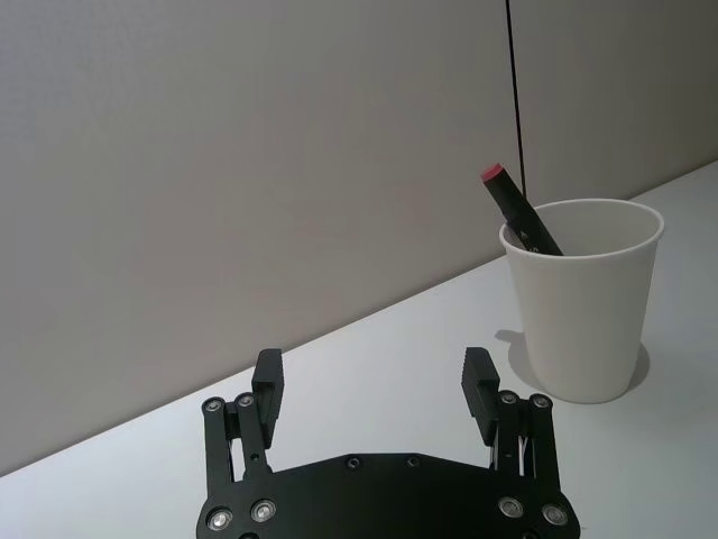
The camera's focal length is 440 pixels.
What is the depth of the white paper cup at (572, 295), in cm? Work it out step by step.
Real span ≈ 7.2 cm
Edges: (514, 284), (644, 310)
Apparent span = √((644 - 514)² + (310 - 284)²) = 133 px
Depth = focal length × real span / apparent span = 440 × 7.2 / 133 = 23.8 cm
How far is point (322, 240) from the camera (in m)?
0.408
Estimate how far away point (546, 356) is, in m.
0.282
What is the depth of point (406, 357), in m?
0.374
